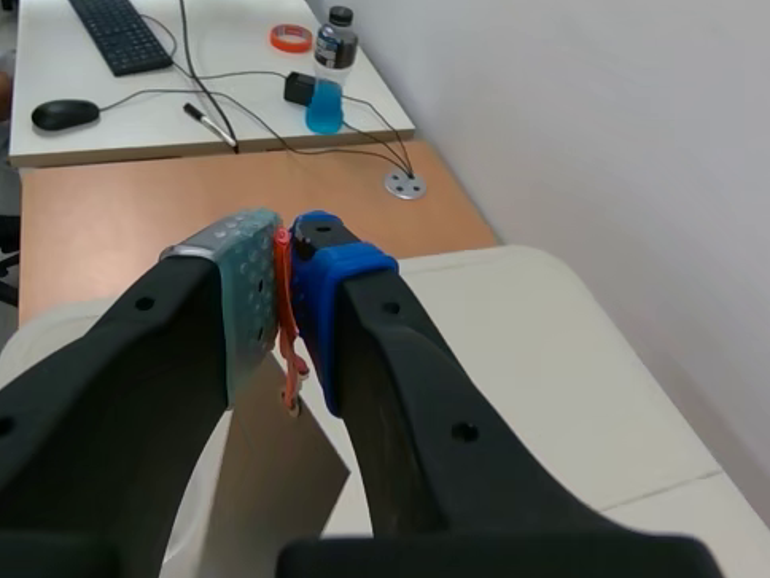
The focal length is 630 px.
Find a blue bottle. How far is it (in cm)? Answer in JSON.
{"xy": [334, 42], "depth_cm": 99.7}
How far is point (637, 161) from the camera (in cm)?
72.4
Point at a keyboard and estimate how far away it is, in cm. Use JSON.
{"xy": [131, 48], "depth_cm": 119.5}
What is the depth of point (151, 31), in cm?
125.0
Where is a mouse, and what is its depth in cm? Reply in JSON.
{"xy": [59, 113], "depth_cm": 100.3}
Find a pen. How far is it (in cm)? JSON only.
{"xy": [194, 112], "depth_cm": 109.0}
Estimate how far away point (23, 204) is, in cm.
89.1
